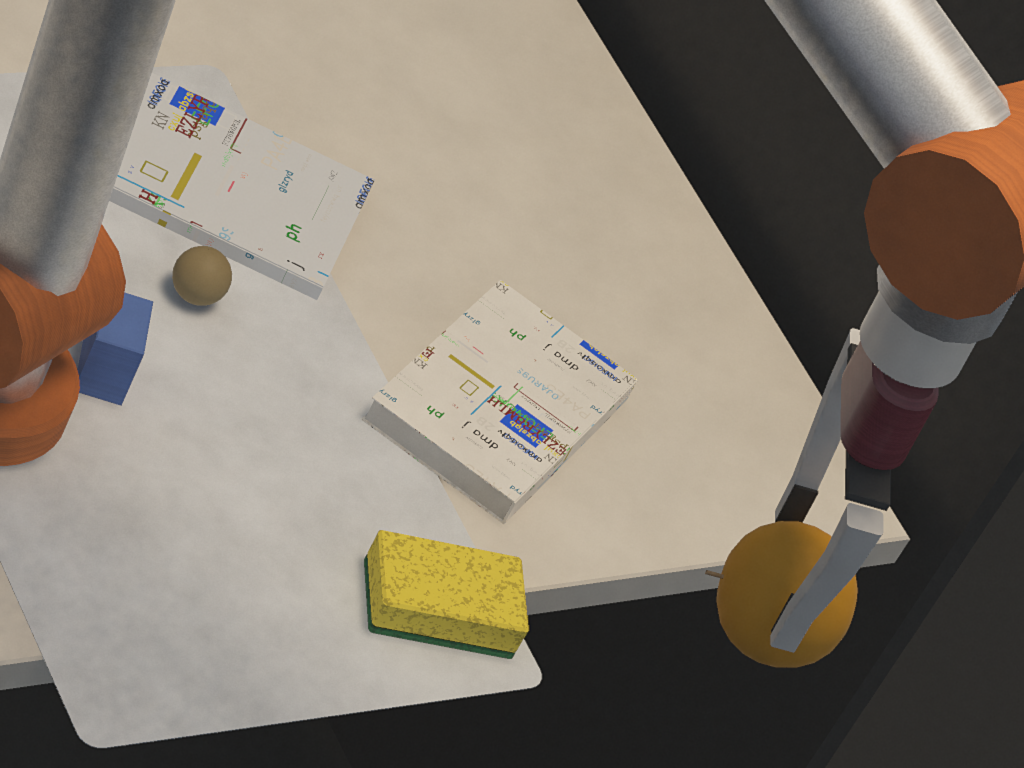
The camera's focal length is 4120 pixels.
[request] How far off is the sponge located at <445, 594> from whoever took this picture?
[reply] That's 2.60 meters.
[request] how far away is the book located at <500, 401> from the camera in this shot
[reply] Roughly 2.76 meters from the viewpoint.
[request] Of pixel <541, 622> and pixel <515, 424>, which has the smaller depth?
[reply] Pixel <515, 424> is closest.
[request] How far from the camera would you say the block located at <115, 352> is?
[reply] It's 2.62 meters away.
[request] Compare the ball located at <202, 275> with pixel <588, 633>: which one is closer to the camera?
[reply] The ball located at <202, 275>, by the look of it.
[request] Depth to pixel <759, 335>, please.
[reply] About 2.94 meters from the camera.
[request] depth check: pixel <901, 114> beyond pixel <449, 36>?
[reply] nope
